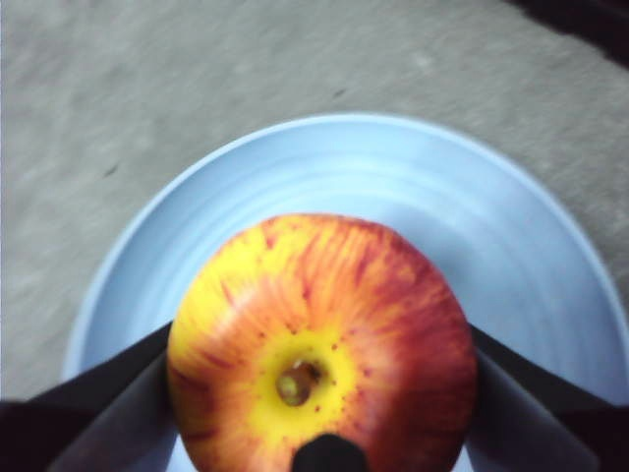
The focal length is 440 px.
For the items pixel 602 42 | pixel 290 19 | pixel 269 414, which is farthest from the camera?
pixel 290 19

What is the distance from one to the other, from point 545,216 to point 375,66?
0.109m

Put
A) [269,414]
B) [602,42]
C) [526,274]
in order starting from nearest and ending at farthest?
1. [269,414]
2. [526,274]
3. [602,42]

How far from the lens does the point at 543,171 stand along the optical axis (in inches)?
7.66

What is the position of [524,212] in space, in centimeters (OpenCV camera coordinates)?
(8.3, -0.9, 18.3)

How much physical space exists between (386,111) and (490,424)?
0.505 ft

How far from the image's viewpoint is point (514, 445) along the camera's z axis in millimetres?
91

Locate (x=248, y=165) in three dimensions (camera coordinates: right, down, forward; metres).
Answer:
(-0.032, -0.030, 0.192)

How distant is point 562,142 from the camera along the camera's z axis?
7.79 inches

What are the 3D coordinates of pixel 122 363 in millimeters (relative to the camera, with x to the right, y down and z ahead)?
(-42, 27, 94)

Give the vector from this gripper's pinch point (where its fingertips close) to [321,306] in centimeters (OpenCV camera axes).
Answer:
(0.0, -1.3, -5.1)

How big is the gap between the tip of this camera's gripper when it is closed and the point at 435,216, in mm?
85

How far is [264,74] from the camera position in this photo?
0.231 m

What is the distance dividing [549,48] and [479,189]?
0.289 ft

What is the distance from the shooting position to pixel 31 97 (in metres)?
0.245

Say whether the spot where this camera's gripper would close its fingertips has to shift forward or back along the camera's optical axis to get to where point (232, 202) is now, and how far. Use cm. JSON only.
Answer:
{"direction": "forward", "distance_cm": 5.9}

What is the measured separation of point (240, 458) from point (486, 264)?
0.445 feet

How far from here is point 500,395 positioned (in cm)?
9.5

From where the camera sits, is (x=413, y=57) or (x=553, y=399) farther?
(x=413, y=57)

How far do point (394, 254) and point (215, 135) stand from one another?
160 millimetres

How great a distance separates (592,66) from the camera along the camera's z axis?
0.683 feet

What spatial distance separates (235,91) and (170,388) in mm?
173

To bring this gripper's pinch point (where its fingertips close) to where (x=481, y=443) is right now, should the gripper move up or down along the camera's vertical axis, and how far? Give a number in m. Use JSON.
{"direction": "down", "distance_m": 0.023}

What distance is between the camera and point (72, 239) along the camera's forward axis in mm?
213

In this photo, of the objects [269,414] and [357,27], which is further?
[357,27]

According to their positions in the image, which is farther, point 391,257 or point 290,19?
point 290,19

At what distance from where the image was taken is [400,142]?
0.187 metres
